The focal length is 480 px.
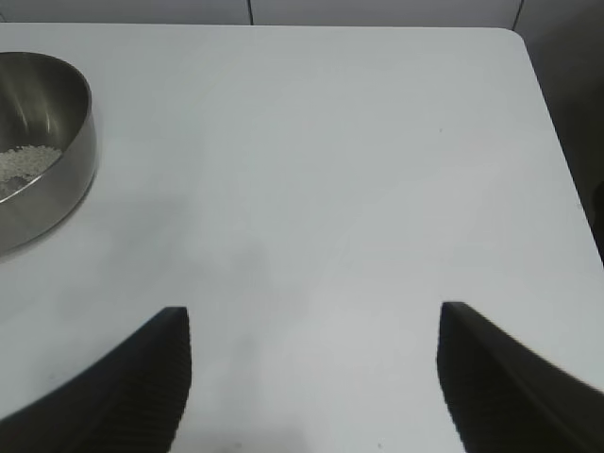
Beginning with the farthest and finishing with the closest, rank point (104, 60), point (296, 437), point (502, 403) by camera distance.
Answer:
1. point (104, 60)
2. point (296, 437)
3. point (502, 403)

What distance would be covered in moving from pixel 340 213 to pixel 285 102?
0.170 m

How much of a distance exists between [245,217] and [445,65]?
324mm

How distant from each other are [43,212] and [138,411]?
1.029 feet

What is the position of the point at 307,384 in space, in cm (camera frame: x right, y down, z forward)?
(0.1, 10.9, 31.3)

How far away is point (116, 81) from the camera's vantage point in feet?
1.790

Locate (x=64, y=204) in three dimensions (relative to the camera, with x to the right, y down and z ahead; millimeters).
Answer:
(-185, -9, 375)

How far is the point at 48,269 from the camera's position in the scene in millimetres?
373

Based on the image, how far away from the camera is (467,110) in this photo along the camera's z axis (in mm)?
513

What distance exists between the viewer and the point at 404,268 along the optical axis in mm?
376

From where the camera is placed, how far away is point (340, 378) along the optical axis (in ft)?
1.038

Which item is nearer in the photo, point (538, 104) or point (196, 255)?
point (196, 255)

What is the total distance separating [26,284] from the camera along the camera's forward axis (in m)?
0.363

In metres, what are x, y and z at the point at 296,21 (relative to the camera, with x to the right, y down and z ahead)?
(-0.012, -0.269, 0.672)

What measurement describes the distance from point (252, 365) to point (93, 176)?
238 millimetres

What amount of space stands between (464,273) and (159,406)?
313 mm

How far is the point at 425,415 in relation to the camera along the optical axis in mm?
301

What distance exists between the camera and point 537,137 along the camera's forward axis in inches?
19.03

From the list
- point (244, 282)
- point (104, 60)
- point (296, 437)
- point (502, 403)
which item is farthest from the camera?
point (104, 60)

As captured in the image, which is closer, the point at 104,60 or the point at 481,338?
the point at 481,338

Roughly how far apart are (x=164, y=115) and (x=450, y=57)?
342 mm

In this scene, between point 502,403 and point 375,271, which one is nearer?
point 502,403

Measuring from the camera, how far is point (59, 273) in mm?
371
